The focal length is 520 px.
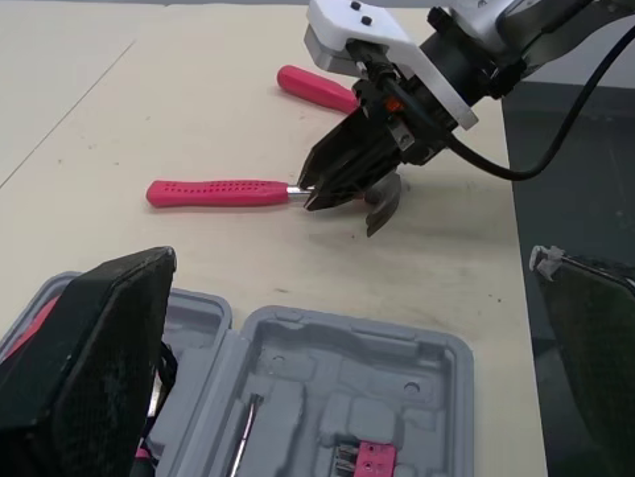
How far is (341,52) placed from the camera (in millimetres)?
244

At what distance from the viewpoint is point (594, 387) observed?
0.270 ft

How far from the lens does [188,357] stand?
269mm

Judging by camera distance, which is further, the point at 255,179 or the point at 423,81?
the point at 255,179

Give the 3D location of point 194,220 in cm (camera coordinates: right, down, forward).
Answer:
(-8.6, -1.3, 36.2)

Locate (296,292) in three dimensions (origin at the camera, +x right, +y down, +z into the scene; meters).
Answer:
(-0.012, 0.032, 0.314)

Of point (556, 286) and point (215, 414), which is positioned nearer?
point (556, 286)

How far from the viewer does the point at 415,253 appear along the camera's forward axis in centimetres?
33.0

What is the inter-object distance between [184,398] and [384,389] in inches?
3.87

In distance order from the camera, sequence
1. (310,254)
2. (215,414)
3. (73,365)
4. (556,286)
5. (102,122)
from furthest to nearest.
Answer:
(102,122) → (310,254) → (215,414) → (556,286) → (73,365)

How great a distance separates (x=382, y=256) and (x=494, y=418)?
0.115 metres

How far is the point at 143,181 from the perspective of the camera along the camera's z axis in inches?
15.61

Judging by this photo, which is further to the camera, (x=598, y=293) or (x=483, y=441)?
(x=483, y=441)

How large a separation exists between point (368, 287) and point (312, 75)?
0.224m

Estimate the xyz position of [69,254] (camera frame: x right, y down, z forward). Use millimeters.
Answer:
(-167, 11, 347)

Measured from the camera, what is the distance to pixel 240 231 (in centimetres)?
35.2

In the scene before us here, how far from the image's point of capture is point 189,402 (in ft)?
0.827

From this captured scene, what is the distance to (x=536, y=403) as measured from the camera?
0.848 feet

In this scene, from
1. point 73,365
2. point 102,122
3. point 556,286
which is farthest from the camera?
point 102,122

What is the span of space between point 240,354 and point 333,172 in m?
0.126

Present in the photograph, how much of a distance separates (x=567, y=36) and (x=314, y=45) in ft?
0.420

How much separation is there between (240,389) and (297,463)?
0.146 feet

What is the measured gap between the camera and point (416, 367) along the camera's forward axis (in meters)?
0.266
